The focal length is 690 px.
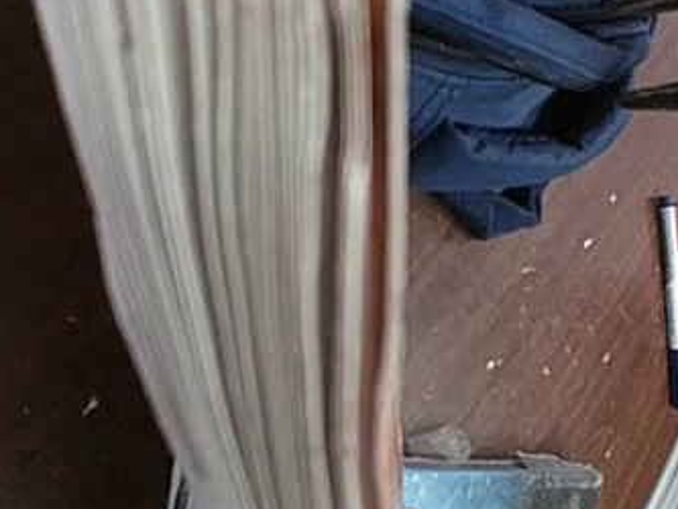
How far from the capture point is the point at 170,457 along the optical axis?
0.606 feet

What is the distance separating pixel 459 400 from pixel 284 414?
22.7cm

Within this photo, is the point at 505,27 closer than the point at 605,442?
Yes

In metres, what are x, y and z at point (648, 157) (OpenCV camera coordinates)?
(0.197, -0.065, 0.407)

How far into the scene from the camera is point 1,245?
0.16 meters

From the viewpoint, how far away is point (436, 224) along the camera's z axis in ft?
0.87

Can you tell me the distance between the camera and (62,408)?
166mm

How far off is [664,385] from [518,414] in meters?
0.17

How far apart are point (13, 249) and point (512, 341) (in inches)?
8.34

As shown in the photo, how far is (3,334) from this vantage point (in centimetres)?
15.7

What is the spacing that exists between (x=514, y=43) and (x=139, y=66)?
0.16 m

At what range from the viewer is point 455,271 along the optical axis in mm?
271

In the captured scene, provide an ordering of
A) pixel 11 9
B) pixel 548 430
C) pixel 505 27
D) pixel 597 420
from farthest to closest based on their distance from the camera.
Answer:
pixel 597 420 > pixel 548 430 > pixel 505 27 > pixel 11 9

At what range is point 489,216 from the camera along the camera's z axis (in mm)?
274

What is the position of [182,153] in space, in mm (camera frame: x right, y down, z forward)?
(-12, -8, 51)

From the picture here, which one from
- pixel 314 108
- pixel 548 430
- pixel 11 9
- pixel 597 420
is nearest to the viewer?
pixel 314 108

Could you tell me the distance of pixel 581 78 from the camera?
21.0cm

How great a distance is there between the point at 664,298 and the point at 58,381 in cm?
37.8

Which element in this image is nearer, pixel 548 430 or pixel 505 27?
pixel 505 27

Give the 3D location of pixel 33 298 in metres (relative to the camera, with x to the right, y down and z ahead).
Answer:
(-0.078, 0.010, 0.164)

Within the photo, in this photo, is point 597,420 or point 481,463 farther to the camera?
point 597,420

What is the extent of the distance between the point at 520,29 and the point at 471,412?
0.510 ft

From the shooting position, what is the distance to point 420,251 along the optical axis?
258 mm
